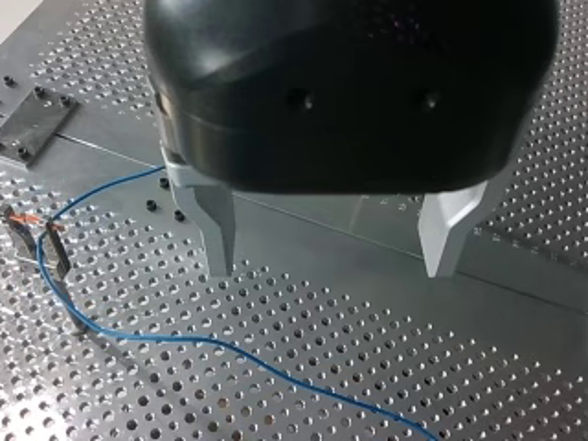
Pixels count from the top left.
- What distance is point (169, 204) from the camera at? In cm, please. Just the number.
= 55.3
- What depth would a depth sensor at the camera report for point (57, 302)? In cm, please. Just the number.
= 48.3
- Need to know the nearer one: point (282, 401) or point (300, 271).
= point (282, 401)
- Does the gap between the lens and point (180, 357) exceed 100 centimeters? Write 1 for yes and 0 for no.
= 0
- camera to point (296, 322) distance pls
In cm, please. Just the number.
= 49.8
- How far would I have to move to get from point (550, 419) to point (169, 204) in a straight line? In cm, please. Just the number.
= 39.8
